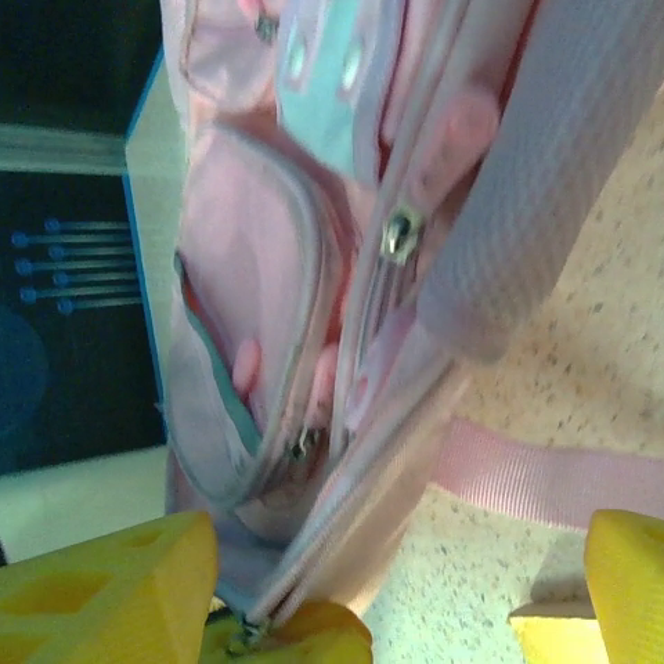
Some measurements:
Query: Rotate the picture 90 degrees clockwise: which edge, top or bottom, is the pink strap near (551,487) now closer to? Return JSON.
Result: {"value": "bottom"}
Query: With pixel x growing to the right, is the pink strap near (551,487)'s x-coordinate smaller or larger than the gripper's in the camera image? Return JSON.
Result: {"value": "larger"}
